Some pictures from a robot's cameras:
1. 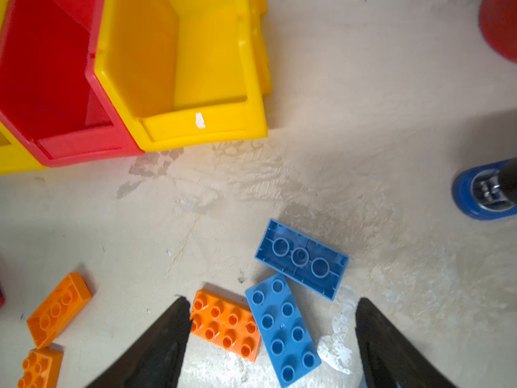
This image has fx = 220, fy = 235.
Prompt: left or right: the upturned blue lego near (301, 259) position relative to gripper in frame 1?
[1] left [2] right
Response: 2

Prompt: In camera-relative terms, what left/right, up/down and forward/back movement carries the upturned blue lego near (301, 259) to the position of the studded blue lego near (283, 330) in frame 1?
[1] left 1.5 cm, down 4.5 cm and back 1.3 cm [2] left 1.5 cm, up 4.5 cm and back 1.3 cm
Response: 1

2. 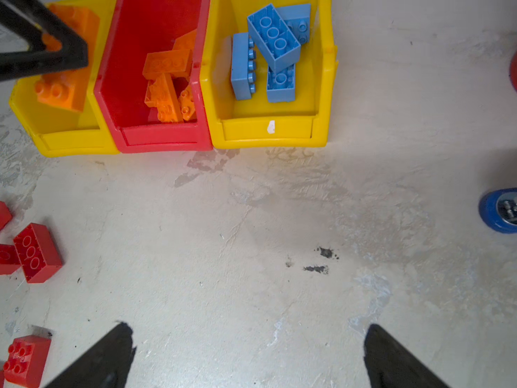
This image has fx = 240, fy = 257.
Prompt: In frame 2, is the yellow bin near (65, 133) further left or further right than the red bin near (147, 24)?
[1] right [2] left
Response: 2

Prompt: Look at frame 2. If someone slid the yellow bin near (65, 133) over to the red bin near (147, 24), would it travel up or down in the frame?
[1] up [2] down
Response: 1

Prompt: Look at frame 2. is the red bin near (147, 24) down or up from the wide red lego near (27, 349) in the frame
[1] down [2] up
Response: 2

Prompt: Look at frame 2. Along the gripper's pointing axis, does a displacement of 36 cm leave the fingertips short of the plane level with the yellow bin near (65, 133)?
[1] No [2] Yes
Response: 1

